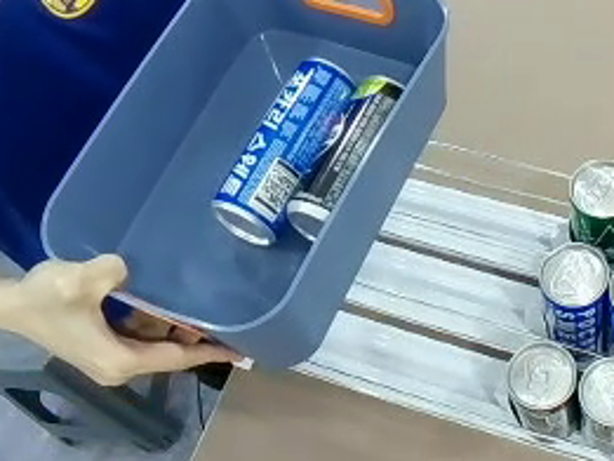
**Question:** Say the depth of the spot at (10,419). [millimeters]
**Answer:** 1929 millimeters.

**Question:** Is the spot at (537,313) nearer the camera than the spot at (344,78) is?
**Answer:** No.

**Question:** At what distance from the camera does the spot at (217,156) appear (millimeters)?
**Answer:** 646 millimeters.

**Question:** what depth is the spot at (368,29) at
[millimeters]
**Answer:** 633 millimeters.

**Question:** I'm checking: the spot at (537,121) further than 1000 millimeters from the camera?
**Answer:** No.

